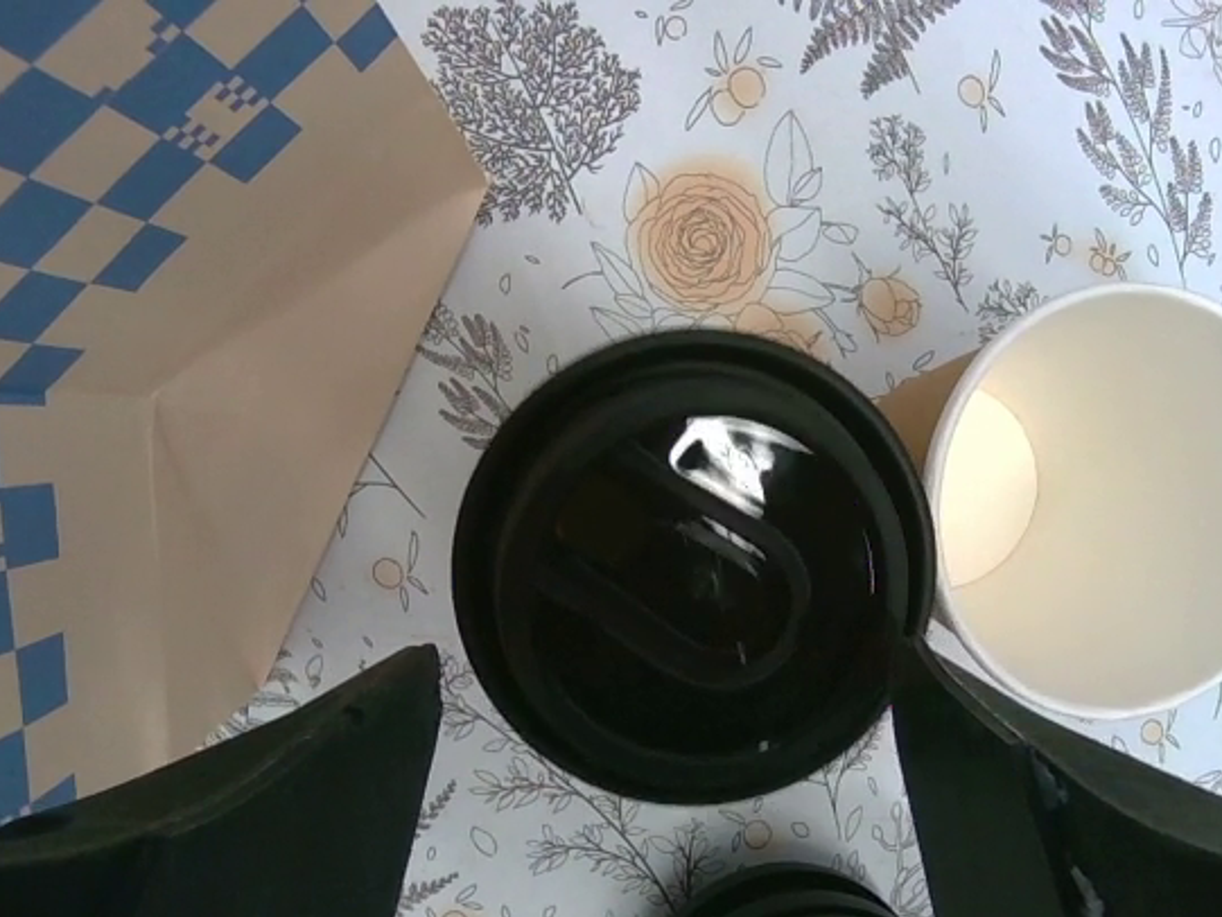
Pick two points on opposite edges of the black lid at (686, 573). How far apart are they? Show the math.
True size ≈ 8.3 cm
Edge pixels: (585, 777), (796, 355)
Size in the image = sqrt((796 - 585)^2 + (777 - 355)^2) = 472 px
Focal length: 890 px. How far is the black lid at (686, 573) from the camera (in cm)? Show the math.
Distance = focal length * true size / size in the image = 890 * 8.3 / 472 = 15.7 cm
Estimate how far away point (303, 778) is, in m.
0.10
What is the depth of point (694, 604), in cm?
15.2
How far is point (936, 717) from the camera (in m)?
0.12
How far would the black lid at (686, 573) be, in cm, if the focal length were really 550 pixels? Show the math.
Distance = focal length * true size / size in the image = 550 * 8.3 / 472 = 9.7 cm
